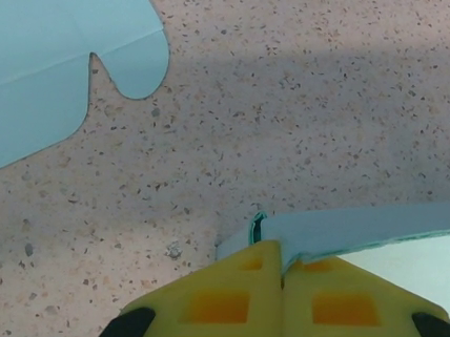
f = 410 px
* **the cut-out at <15, 13> offset from gripper (L/R):** 143 millimetres to the left.
* **fingertip plane to the cut-out at <15, 13>:** 146 millimetres.
* **TCP vertical move in camera frame for the cut-out at <15, 13>:** Up.
